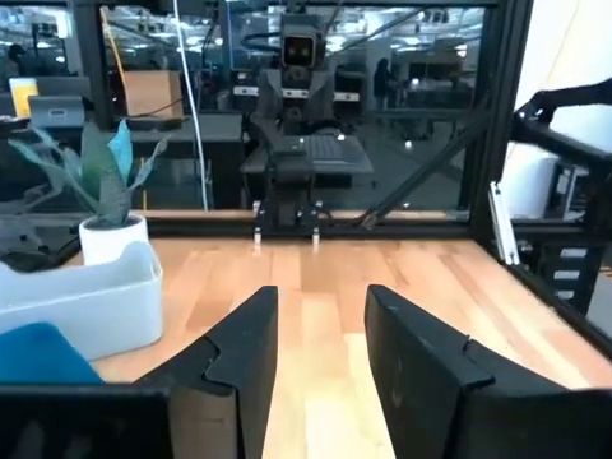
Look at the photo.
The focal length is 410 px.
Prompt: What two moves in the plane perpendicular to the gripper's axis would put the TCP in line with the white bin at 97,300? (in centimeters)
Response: left by 20.0 cm, then down by 14.7 cm

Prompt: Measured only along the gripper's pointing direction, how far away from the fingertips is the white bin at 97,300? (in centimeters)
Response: 26.6 cm

